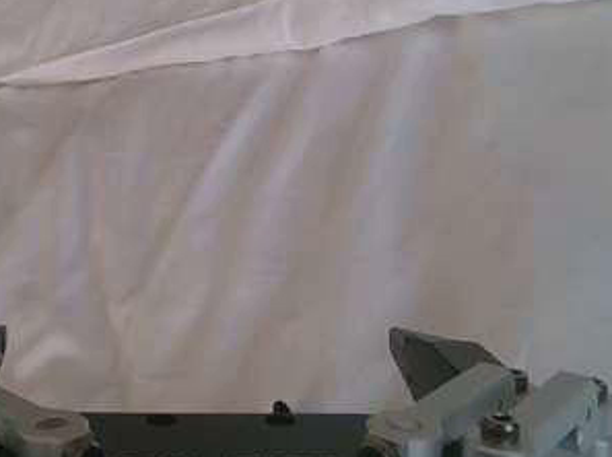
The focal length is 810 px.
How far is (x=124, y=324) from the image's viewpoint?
409 millimetres

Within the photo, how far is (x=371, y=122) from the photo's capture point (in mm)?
396

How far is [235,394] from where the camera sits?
0.34 meters

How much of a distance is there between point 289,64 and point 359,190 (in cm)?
13.2

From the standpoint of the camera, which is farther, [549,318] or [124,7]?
[124,7]

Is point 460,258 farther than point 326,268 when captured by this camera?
No

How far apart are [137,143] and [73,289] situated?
0.11m

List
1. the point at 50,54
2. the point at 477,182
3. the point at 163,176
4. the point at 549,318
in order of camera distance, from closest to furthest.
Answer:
the point at 549,318 → the point at 477,182 → the point at 163,176 → the point at 50,54

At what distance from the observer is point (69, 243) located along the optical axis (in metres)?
0.47

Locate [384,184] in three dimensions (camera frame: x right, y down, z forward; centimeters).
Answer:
(3.3, -2.0, 36.4)

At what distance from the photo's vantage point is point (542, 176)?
31.9 centimetres

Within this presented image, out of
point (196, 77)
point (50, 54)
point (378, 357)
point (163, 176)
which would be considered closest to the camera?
point (378, 357)

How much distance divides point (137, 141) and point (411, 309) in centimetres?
25.7

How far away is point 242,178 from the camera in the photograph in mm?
425

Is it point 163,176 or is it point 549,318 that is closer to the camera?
point 549,318

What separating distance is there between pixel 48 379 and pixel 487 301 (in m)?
0.23

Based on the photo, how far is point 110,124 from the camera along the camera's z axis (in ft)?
1.78

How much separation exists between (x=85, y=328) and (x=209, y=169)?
10.9 centimetres

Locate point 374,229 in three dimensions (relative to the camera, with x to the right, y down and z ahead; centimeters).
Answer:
(2.7, 0.0, 35.2)

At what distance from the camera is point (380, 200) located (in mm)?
360

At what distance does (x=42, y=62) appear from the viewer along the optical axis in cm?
69.4

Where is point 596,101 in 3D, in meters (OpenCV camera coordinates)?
(0.109, -0.049, 0.327)

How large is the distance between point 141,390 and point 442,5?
0.23m
